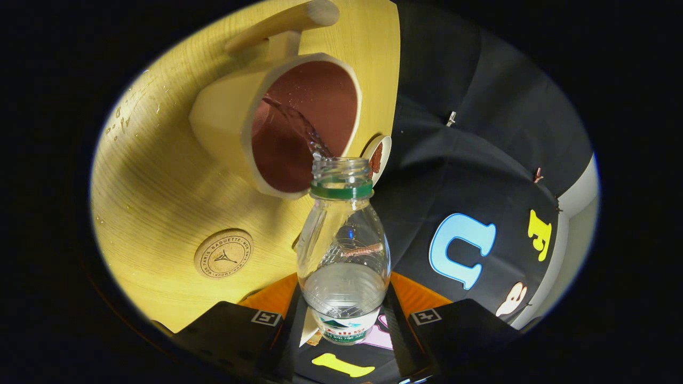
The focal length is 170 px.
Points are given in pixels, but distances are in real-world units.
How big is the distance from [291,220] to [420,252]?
0.451 metres

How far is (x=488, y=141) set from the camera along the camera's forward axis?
636 mm

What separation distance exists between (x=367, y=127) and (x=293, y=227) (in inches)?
12.99

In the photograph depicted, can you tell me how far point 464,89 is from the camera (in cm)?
49.4

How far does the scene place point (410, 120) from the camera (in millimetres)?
773

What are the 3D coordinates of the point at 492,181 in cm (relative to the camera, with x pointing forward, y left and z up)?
(63.1, -71.8, 10.0)

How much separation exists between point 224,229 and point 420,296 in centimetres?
21.4

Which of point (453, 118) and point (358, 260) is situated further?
point (453, 118)

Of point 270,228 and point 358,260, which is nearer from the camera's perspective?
point 358,260

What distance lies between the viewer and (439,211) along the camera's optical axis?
0.602 metres

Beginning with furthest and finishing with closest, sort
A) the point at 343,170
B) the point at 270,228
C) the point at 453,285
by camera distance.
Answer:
the point at 453,285
the point at 270,228
the point at 343,170

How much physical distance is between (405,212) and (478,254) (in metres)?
0.371

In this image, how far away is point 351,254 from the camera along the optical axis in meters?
0.091

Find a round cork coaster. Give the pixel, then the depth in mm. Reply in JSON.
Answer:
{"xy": [224, 254], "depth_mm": 182}

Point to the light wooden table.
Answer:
(155, 187)

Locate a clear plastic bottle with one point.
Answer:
(344, 250)

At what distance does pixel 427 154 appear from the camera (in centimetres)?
74.3

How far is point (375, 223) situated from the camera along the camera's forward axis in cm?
9.9

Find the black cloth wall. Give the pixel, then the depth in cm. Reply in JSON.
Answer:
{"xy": [480, 133], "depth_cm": 63.5}

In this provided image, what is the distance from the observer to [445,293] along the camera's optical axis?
45.2cm

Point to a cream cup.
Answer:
(224,117)

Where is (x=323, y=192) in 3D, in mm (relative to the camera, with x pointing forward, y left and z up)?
(88, 12, 4)

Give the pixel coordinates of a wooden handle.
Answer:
[283,24]
